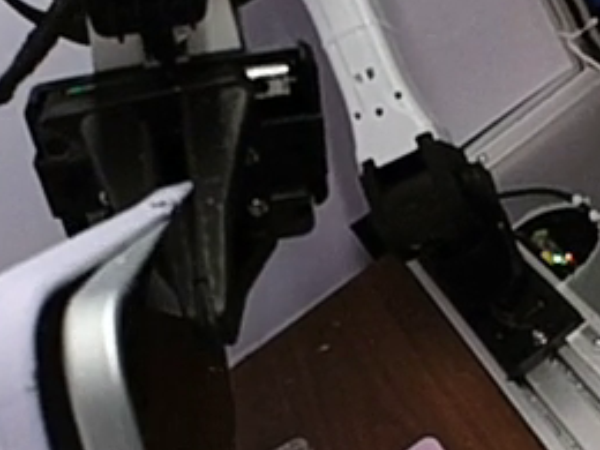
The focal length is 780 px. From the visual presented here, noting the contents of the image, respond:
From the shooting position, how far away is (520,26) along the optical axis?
756 millimetres

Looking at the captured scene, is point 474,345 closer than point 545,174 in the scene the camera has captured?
Yes

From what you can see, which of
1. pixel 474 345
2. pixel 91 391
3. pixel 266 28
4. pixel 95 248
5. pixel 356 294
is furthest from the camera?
pixel 356 294

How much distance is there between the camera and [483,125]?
79.1 cm

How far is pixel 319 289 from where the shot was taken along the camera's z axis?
80.7cm

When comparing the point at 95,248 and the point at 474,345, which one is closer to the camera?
the point at 95,248

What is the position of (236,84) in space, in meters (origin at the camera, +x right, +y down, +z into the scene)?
(-0.020, -0.044, 0.238)

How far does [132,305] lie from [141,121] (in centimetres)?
14.0

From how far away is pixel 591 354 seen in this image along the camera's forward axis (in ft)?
1.668

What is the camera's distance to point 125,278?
10.9 cm

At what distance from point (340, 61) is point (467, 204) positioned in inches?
5.58

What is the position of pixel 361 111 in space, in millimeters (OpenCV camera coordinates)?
(44, -82, 556)

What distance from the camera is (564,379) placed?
511 millimetres

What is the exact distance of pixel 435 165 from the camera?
0.531 metres

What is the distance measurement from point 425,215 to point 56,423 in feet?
1.509

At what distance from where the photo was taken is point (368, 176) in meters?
0.551

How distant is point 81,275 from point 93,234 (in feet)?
0.098

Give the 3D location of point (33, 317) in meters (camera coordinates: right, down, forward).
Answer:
(-0.034, 0.011, 0.094)

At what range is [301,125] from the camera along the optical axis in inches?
10.15

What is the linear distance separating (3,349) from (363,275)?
2.211 ft

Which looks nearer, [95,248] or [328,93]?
[95,248]

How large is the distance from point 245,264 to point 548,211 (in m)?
0.474

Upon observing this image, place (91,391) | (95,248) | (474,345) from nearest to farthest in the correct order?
(91,391) → (95,248) → (474,345)
